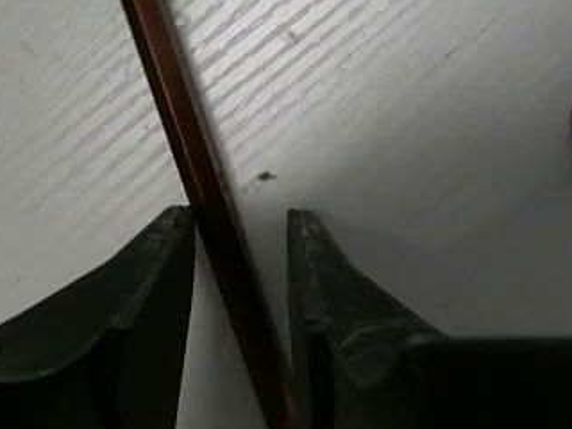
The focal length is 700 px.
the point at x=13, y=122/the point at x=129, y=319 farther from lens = point at x=13, y=122
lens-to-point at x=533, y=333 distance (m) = 0.150
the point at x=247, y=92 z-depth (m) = 0.148
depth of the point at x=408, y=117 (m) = 0.145
